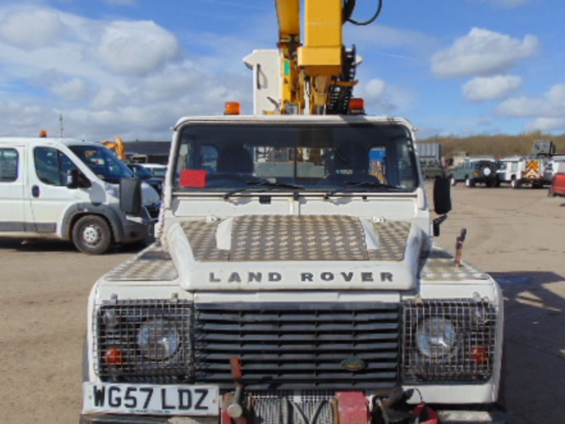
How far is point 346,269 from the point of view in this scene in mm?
2988

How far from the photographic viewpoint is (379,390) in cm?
289

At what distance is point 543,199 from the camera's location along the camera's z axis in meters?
27.2

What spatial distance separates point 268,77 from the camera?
29.7 feet

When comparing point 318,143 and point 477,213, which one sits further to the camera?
point 477,213

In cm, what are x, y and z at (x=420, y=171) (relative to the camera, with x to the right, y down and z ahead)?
(99, -29, 455)

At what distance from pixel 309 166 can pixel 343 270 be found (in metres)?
1.69

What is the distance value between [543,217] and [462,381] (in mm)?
17820

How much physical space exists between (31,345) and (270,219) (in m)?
3.31

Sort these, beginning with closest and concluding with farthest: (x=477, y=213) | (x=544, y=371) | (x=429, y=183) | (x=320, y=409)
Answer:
1. (x=320, y=409)
2. (x=544, y=371)
3. (x=429, y=183)
4. (x=477, y=213)

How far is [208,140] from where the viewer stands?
460 cm

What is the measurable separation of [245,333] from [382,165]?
2.10 metres

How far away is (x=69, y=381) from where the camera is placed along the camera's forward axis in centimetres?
515

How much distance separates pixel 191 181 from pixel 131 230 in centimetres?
727

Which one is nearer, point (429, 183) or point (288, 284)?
point (288, 284)

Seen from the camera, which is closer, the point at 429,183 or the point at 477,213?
the point at 429,183

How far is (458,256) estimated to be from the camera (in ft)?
11.8

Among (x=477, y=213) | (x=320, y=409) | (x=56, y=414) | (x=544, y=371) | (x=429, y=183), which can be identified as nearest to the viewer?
(x=320, y=409)

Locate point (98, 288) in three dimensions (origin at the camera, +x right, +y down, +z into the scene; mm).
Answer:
(-843, 353, 2976)

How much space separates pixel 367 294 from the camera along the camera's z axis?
290 cm

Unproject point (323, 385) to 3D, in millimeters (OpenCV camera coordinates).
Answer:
(186, 782, 2871)

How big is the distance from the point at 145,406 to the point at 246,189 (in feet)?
6.08

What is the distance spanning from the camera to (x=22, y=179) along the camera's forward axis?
11.4 metres
